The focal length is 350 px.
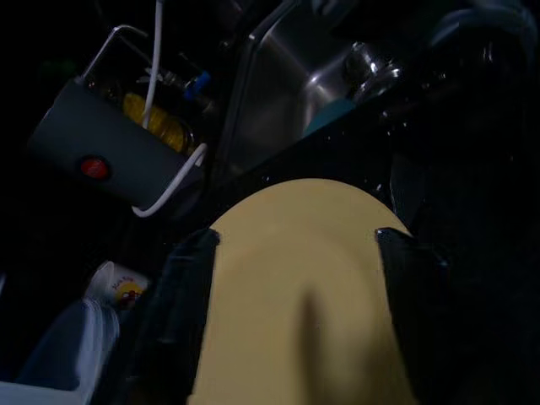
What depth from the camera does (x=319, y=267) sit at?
0.220 meters

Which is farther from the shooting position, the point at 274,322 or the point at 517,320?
the point at 274,322

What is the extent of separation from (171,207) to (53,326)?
0.219m

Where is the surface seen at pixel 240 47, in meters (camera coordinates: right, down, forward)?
(-0.077, -0.357, 0.801)

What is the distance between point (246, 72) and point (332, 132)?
0.417 m

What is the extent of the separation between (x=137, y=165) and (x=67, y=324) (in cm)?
22.9

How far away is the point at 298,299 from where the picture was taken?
218 mm

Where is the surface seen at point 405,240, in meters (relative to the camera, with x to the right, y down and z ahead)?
(0.037, 0.011, 0.095)

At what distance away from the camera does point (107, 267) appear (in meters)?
0.469

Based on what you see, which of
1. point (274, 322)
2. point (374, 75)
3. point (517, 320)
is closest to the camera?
point (517, 320)

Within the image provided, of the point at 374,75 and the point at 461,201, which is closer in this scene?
the point at 461,201

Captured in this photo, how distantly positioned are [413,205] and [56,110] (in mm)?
431

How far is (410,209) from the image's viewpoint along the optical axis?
0.257 meters

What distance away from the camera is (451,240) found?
22.5 centimetres

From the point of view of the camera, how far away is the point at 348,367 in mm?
168

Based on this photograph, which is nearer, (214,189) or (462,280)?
(462,280)

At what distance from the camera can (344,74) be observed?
2.360 feet

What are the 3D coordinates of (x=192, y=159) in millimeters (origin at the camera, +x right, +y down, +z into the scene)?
(-123, -63, 526)

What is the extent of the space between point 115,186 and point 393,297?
1.579ft

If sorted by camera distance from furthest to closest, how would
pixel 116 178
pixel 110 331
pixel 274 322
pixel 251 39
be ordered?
pixel 251 39 → pixel 116 178 → pixel 110 331 → pixel 274 322

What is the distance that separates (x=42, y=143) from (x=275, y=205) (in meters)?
0.344

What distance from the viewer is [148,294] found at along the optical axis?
2.99 inches

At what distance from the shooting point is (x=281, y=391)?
189 mm
